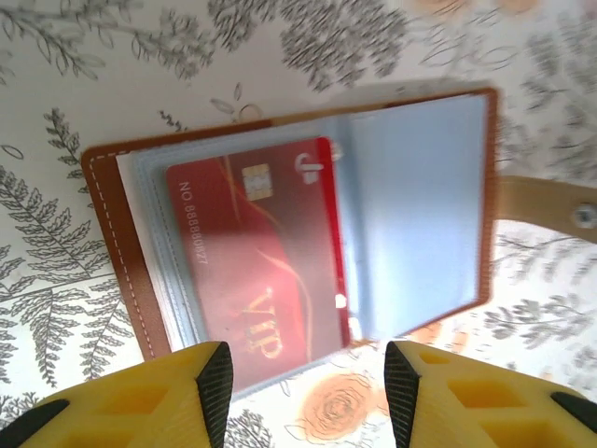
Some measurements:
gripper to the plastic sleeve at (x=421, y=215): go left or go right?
Right.
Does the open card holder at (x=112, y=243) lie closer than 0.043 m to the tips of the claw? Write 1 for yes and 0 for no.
0
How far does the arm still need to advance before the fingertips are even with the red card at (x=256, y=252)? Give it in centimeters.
3.6 cm.
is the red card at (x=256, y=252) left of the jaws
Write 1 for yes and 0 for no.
1
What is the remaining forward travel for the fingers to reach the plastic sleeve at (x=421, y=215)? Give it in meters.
0.066 m.
